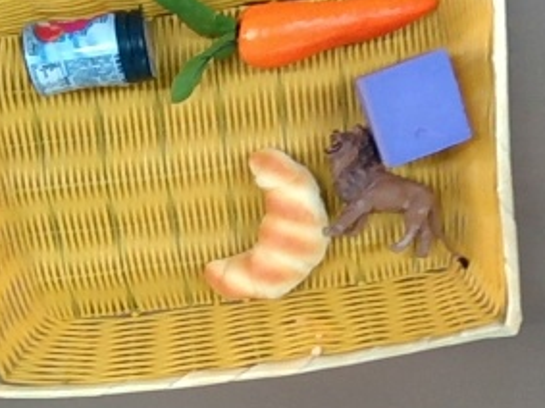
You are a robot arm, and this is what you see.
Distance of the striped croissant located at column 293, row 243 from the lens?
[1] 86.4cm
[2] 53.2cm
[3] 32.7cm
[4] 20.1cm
[2] 53.2cm
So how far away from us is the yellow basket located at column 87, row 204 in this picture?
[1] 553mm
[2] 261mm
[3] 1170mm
[1] 553mm
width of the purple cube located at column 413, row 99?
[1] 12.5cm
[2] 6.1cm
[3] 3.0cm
[2] 6.1cm
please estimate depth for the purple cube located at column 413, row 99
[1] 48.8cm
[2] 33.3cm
[1] 48.8cm
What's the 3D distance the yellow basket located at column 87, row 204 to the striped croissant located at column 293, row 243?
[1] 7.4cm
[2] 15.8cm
[2] 15.8cm
